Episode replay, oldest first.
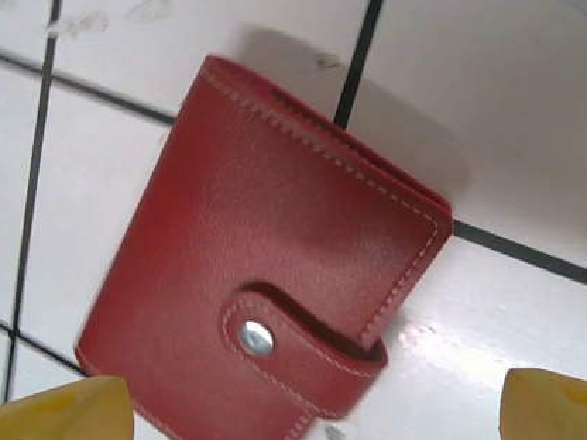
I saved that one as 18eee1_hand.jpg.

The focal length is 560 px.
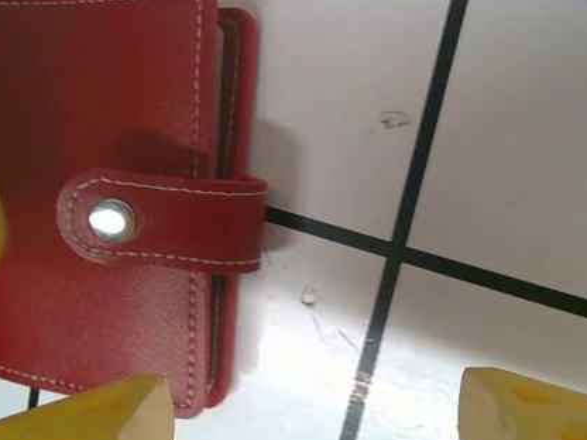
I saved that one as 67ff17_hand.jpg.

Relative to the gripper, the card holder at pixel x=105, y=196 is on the left.
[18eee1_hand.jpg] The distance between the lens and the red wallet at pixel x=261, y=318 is 140 mm.
